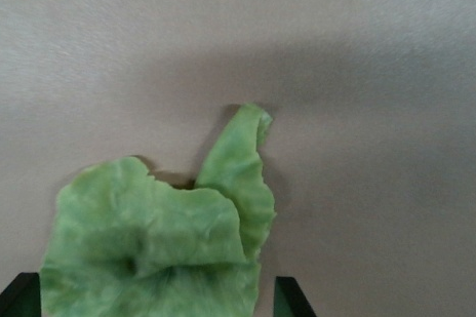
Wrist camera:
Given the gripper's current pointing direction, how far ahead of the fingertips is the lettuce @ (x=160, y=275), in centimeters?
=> Still 2.8 cm.
